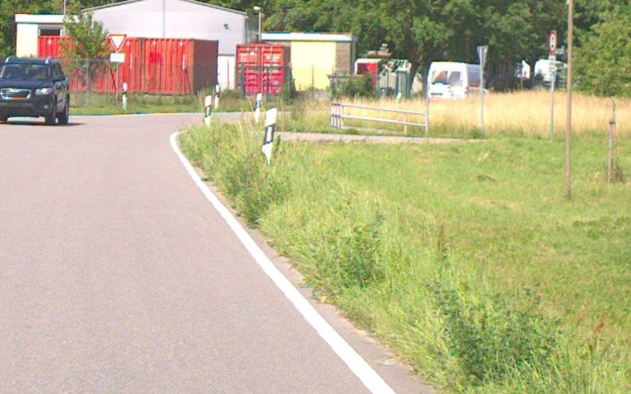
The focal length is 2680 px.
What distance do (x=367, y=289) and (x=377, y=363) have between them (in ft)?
10.9

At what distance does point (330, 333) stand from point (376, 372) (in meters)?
1.97

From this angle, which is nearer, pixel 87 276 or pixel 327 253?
pixel 87 276

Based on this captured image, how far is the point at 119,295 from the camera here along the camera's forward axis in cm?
1783

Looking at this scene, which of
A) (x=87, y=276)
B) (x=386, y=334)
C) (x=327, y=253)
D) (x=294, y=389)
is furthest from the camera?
(x=327, y=253)

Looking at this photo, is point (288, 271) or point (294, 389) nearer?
point (294, 389)

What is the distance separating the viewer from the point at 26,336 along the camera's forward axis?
581 inches

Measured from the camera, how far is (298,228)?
23599 mm

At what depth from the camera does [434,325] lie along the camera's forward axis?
1425cm

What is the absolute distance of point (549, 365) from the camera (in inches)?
465

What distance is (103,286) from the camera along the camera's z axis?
60.2 ft

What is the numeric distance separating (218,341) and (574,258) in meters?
18.0

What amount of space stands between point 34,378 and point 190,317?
11.7ft

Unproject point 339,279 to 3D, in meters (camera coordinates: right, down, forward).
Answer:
(0.17, 0.58, 19.05)

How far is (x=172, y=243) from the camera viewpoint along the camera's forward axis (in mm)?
23084

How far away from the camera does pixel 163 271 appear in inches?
776

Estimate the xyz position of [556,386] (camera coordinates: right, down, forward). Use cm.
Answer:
(99, 78, 1117)

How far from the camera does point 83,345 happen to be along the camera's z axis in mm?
14435

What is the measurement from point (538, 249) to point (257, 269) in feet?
45.1

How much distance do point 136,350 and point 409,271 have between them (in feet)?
9.41

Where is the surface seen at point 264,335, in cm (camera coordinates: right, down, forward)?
(-29, 79, 1539)

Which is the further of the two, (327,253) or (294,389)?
(327,253)

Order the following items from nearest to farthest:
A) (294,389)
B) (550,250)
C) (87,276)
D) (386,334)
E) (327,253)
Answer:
(294,389) < (386,334) < (87,276) < (327,253) < (550,250)
